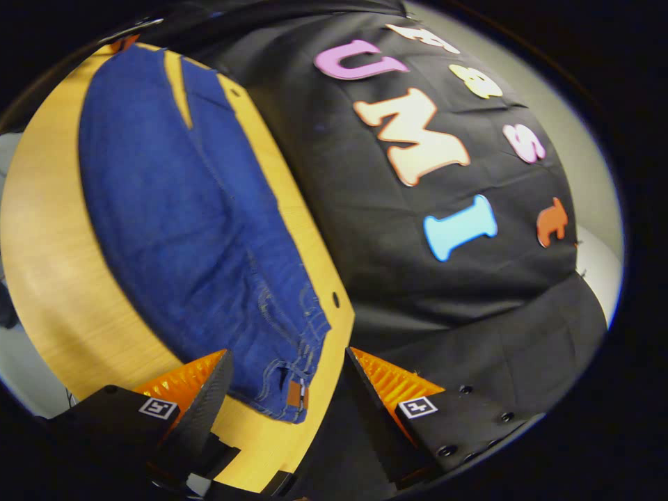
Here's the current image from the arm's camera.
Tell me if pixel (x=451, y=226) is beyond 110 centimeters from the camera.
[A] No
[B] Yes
A
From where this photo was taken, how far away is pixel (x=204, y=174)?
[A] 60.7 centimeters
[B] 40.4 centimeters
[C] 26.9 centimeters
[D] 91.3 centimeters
C
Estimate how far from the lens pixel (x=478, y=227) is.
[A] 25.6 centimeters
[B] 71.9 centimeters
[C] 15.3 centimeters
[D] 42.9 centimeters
B
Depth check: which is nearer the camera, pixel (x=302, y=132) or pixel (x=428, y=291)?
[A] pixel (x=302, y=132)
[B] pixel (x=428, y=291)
A
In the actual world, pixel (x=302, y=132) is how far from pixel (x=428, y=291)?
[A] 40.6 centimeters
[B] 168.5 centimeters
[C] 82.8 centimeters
C
